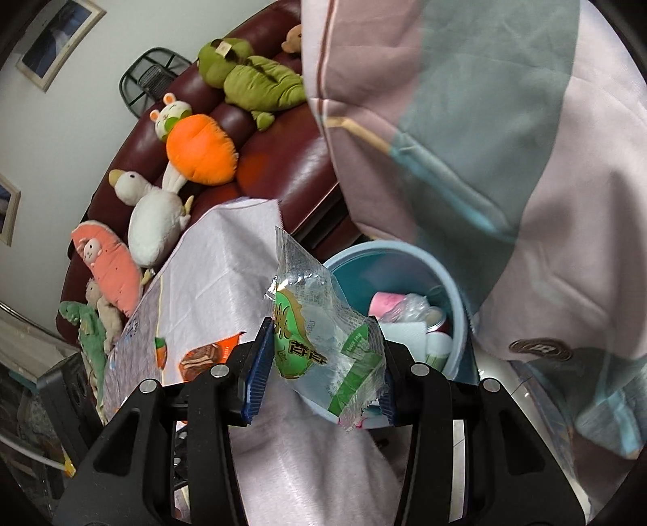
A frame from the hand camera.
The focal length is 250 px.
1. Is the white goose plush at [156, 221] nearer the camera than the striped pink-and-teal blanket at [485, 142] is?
Nope
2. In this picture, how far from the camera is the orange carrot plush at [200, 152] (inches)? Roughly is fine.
~30 inches
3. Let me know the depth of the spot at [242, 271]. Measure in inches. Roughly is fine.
~16 inches
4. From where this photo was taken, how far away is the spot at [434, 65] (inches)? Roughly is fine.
~6 inches
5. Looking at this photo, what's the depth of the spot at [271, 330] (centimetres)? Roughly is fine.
~11 centimetres
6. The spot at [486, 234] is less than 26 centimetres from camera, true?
Yep
